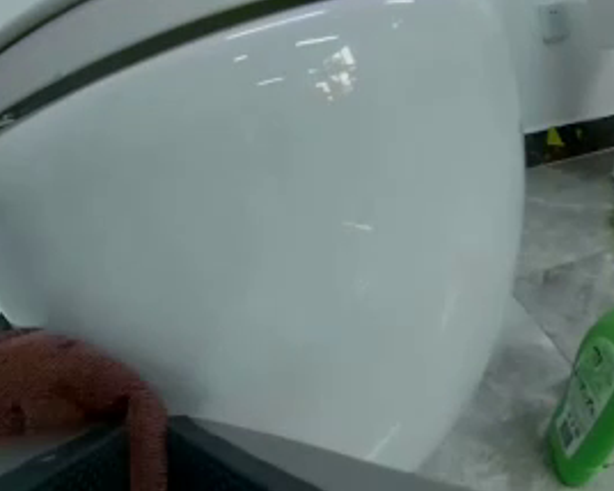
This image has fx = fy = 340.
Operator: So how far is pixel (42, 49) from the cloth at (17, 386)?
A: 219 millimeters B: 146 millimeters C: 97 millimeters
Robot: C
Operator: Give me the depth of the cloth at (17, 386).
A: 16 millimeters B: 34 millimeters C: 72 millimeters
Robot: C
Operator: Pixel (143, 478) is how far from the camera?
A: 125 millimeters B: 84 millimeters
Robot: B
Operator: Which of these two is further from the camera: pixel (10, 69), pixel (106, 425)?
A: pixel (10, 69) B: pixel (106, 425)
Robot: B
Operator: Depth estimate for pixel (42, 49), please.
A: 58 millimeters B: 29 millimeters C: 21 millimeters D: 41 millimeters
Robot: A
